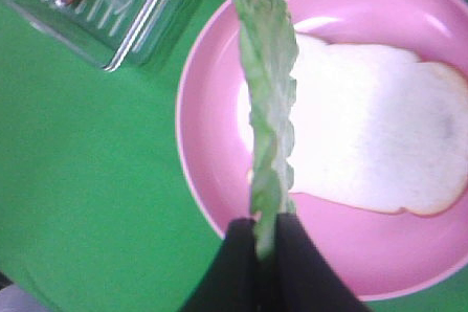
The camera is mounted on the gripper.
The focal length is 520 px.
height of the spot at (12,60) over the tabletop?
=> Its height is 0.0 in.
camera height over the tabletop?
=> It's 13.8 in up.
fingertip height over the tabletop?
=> The tips are 9.2 in up.
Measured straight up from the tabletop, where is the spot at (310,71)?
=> It's 1.1 in up.
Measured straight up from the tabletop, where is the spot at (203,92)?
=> Its height is 0.7 in.
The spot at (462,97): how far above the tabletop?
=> Its height is 1.1 in.
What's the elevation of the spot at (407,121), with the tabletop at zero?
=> Its height is 1.1 in.
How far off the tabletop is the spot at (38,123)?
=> Its height is 0.0 in.
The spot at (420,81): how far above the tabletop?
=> It's 1.1 in up.
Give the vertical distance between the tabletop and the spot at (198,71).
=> It's 1.0 in up.
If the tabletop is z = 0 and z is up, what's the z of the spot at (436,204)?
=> It's 1.1 in up.
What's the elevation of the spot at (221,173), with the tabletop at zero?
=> Its height is 0.6 in.
